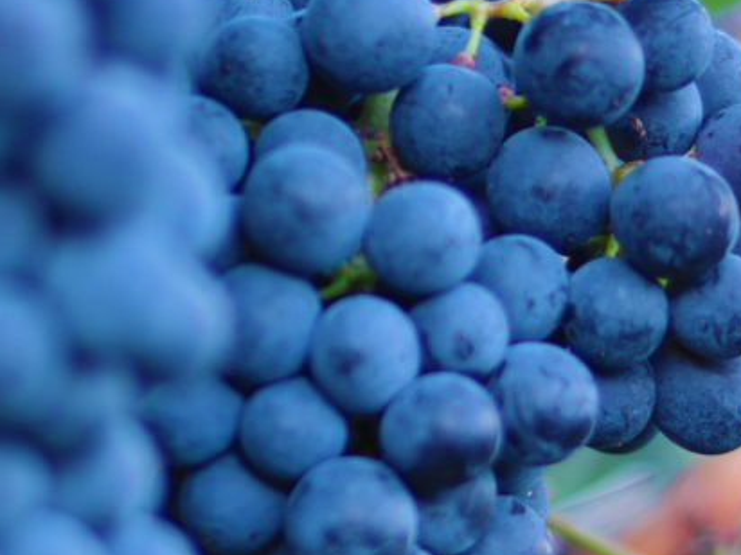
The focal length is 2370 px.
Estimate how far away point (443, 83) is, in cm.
24.4
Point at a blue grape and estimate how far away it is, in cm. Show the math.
Pixel: (580, 63)
Edges: (522, 27), (635, 97)
Apparent size = √((635 - 522)² + (97 - 27)²) = 133 px
Physical size ≈ 1.4 cm
Distance from the camera = focal length · physical size / apparent size = 2370 · 1.4 / 133 = 24.9 cm
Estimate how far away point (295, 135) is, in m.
0.240
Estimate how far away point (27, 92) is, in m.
0.192
